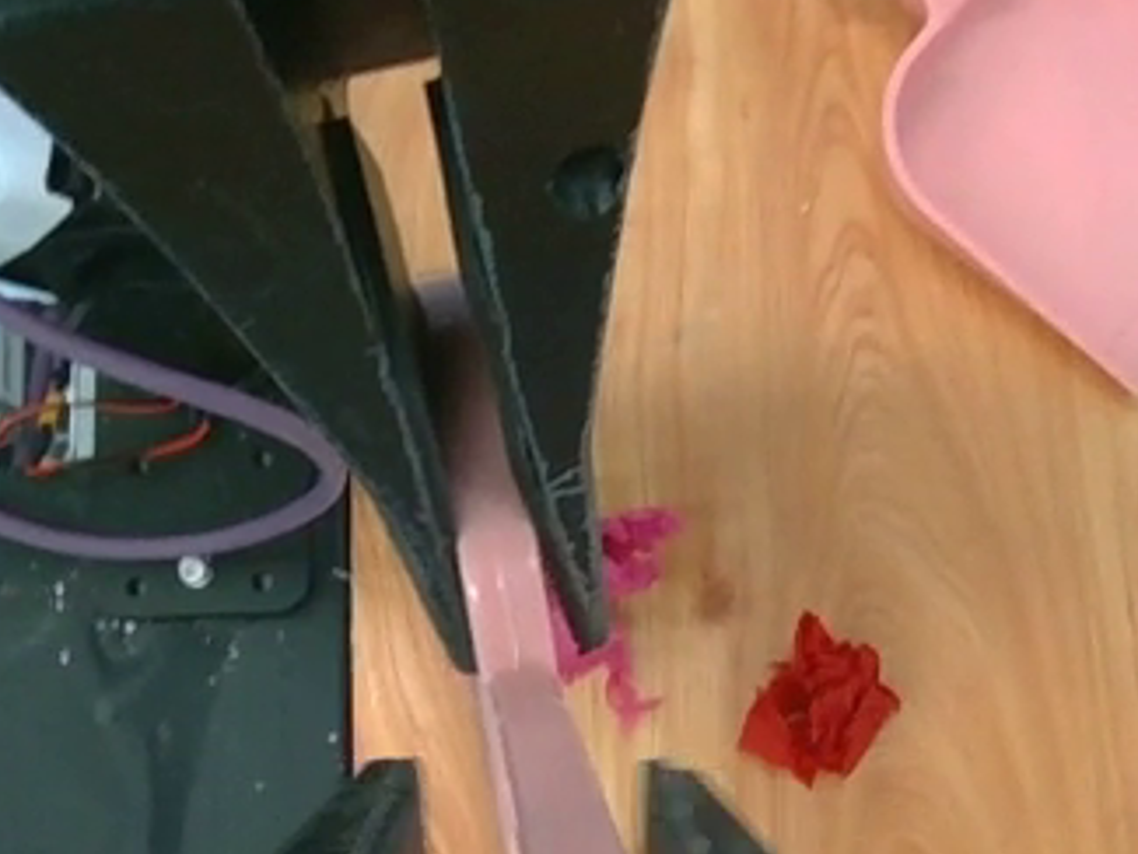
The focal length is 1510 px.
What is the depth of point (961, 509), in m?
0.474
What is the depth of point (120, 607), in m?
0.475
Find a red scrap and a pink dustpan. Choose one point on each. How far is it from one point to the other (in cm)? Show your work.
Red scrap: pixel (828, 701), depth ≈ 44.8 cm
Pink dustpan: pixel (1125, 92), depth ≈ 49.7 cm
Gap across the image ≈ 22.7 cm
Depth gap = 49.7 - 44.8 = 4.9 cm
Total distance = √(gap across the image² + depth gap²) = √(22.7² + 4.9²) = 23.2 cm
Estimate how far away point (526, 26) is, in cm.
11.7
